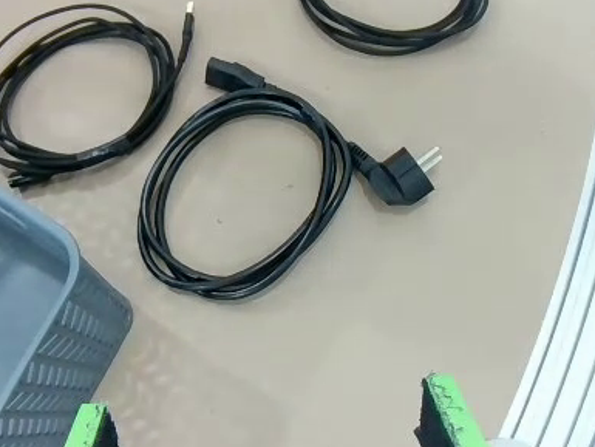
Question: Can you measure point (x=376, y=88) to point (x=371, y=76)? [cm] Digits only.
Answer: 1.2

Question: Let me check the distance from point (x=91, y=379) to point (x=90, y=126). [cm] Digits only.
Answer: 20.2

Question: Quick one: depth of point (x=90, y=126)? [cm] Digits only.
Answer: 42.3

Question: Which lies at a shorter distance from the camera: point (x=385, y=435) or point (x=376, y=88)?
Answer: point (x=385, y=435)

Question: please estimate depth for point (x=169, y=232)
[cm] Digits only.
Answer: 39.4

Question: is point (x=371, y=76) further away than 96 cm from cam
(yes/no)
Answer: No.

